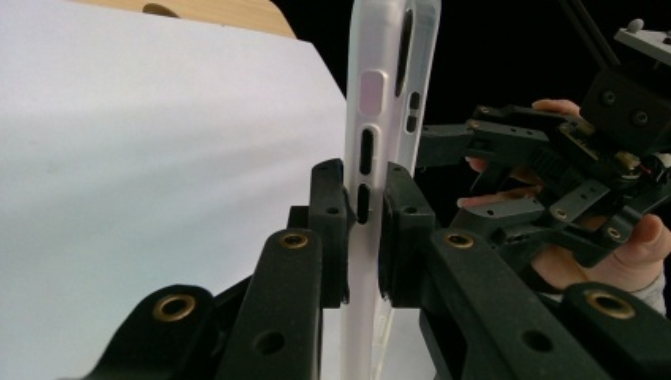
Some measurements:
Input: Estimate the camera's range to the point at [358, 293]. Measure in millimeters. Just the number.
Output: 104
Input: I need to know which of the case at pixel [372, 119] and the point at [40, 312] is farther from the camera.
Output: point at [40, 312]
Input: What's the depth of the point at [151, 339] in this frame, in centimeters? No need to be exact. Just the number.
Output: 5
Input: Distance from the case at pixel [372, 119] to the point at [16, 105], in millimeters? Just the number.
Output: 258
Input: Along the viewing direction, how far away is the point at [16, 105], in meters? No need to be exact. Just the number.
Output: 0.22
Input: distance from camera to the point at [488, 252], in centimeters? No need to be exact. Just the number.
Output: 7
